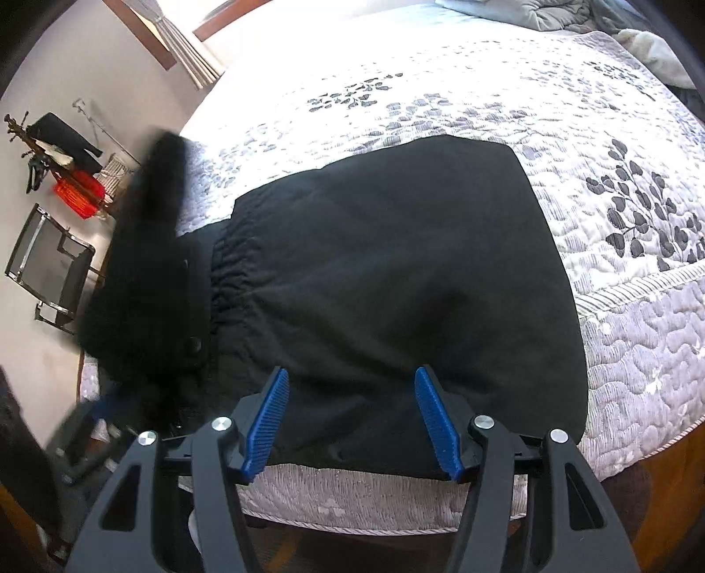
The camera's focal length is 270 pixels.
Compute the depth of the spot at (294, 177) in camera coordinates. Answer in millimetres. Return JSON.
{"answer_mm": 191}

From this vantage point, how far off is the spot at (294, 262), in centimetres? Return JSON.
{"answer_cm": 16.4}

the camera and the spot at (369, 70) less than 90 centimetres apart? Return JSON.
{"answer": true}

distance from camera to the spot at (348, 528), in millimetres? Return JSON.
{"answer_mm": 146}

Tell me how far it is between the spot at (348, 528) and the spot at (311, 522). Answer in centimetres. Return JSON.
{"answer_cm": 3.0}

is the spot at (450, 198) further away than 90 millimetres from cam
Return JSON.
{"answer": true}

